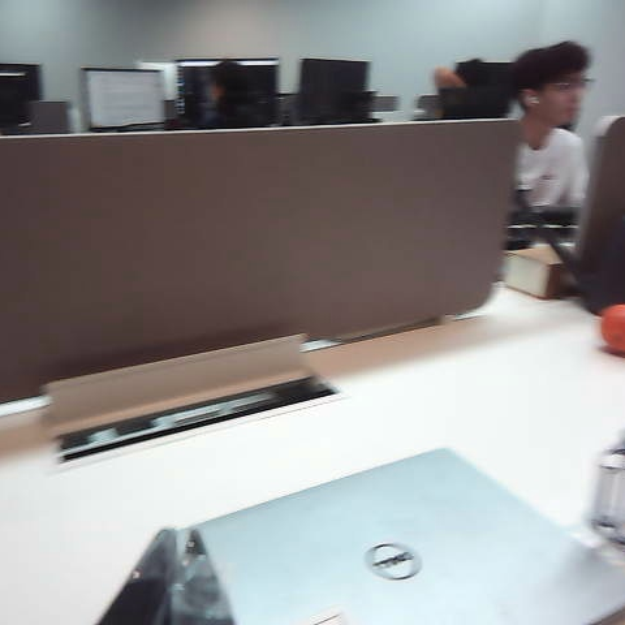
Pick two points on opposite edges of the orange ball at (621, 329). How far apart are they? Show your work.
Physical size ≈ 8.3 cm
Opposite edges: (621, 305), (621, 356)
Size in the image = 356 - 305 = 51 px
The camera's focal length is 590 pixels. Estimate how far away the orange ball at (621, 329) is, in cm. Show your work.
Depth = focal length · physical size / size in the image = 590 · 8.3 / 51 = 96.0 cm
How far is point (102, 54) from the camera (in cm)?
523.7
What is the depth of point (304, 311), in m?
0.90
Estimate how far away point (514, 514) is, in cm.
54.8
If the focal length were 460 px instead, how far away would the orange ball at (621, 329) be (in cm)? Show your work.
Depth = focal length · physical size / size in the image = 460 · 8.3 / 51 = 74.9 cm
